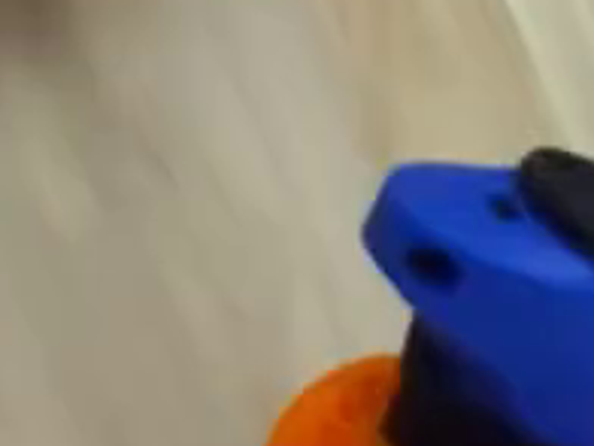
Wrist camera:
Along the viewing direction, how far away is the blue screwdriver at (513, 341), in centimeters? A rough figure will do.
About 15 cm.
For this image, determine the depth of the point at (159, 204). (in centimeters) A rough figure will do.
About 38 cm.
Find the real distance, not the image one, between the blue screwdriver at (513, 341) and the point at (50, 98). (in centimeters) A rough figure will do.
About 26 cm.
Distance of the point at (165, 435) from the lens, in centimeters? A rough figure will do.
About 36 cm.
